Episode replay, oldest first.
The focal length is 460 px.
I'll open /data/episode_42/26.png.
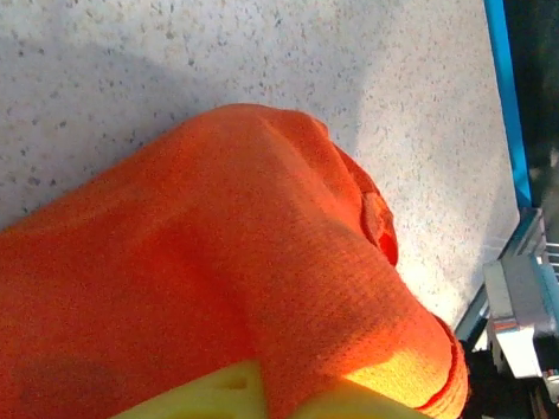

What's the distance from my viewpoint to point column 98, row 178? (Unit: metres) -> 0.207
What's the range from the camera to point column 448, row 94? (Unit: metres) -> 0.451
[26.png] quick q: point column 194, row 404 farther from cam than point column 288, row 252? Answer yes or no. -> no
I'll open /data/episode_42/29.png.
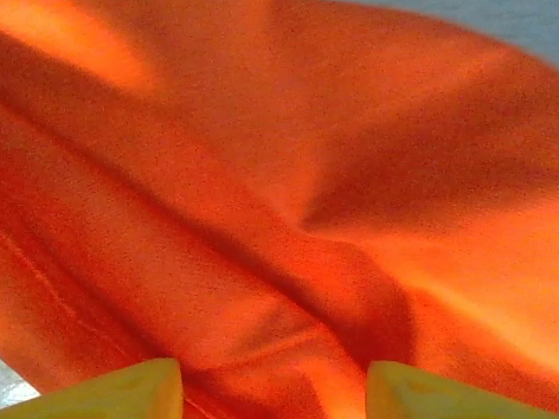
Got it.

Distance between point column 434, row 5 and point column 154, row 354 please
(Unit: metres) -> 0.174
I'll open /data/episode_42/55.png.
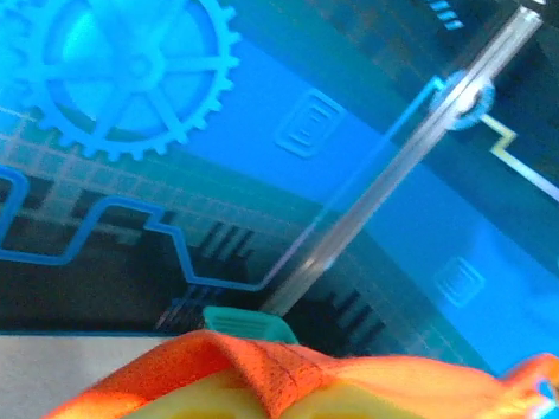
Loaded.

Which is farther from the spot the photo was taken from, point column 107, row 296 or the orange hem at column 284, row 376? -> point column 107, row 296
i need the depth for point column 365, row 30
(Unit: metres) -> 0.734
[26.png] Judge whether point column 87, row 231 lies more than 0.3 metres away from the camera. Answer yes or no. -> no
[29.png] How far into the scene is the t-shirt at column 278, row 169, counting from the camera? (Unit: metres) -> 0.157
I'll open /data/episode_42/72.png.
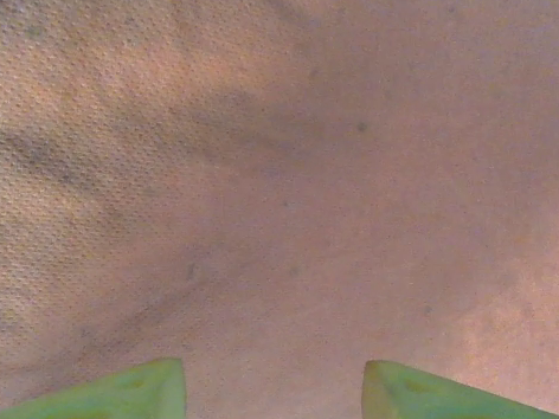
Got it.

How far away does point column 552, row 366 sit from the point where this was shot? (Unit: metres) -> 0.234
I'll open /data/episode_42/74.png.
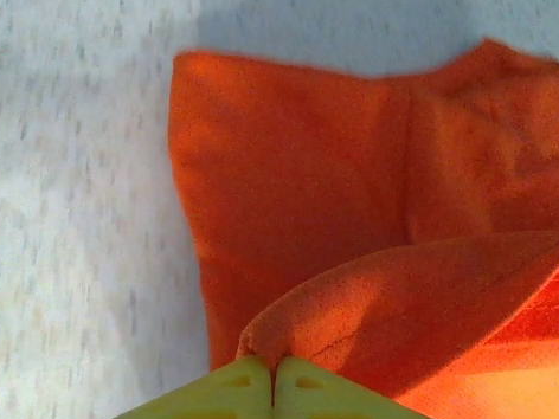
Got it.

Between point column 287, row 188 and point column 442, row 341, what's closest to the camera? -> point column 442, row 341
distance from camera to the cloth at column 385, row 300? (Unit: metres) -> 0.127
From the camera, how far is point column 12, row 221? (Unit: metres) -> 0.202
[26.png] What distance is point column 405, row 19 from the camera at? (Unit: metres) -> 0.391
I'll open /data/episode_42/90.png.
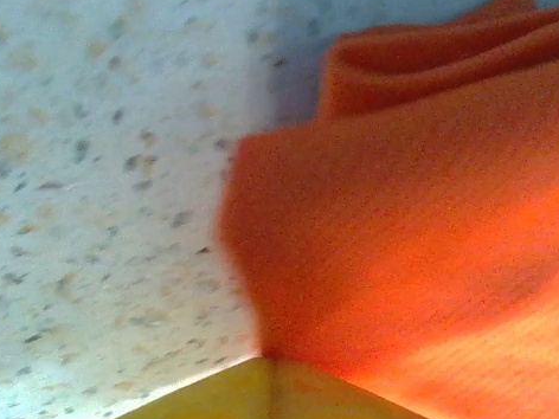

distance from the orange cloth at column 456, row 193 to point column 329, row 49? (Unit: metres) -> 0.032
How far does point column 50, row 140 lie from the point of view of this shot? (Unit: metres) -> 0.067
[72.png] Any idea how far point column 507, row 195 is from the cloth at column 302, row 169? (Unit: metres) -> 0.094
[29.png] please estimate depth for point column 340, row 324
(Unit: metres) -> 0.172
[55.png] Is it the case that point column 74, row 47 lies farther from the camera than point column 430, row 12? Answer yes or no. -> no
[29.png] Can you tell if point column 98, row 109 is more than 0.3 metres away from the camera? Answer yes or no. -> no
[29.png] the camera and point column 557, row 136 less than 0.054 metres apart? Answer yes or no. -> no
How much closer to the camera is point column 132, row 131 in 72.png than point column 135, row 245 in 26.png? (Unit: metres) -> 0.060
